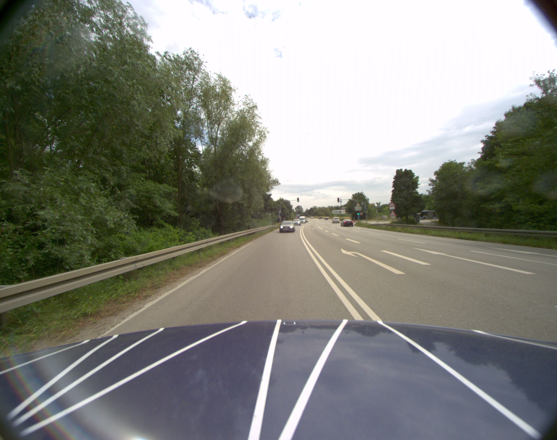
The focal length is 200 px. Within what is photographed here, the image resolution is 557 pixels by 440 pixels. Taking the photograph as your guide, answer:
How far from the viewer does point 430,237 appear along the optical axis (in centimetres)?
1593

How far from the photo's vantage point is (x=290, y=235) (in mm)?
20216

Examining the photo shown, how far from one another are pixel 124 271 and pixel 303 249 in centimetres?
804

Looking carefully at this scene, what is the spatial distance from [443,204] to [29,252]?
4058cm

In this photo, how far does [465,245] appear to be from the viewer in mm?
11398

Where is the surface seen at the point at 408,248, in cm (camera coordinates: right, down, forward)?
(715, 143, 1081)

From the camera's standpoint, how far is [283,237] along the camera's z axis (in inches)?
741

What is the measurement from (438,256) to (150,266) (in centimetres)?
1057

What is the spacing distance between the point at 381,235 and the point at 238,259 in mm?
15763

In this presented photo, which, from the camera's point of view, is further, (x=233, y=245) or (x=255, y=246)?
(x=255, y=246)

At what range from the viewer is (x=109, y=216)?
6.91m

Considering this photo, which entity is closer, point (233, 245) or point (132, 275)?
point (132, 275)

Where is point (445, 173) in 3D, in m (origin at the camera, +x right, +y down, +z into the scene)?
(28.11, -8.29, 33.20)

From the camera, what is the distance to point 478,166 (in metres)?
25.2

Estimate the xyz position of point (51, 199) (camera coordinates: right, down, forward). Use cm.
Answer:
(-604, -60, 517)

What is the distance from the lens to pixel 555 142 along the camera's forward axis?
31.3 feet

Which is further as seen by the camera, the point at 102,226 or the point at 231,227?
the point at 231,227

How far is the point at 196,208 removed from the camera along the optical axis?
2204 cm

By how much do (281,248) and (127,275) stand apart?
811 centimetres

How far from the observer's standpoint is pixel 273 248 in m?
11.7

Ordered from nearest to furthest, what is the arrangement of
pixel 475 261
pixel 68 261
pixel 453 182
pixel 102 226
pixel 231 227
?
pixel 68 261, pixel 475 261, pixel 102 226, pixel 231 227, pixel 453 182

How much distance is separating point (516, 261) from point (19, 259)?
1466 centimetres

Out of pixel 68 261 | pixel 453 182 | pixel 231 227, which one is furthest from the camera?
pixel 453 182
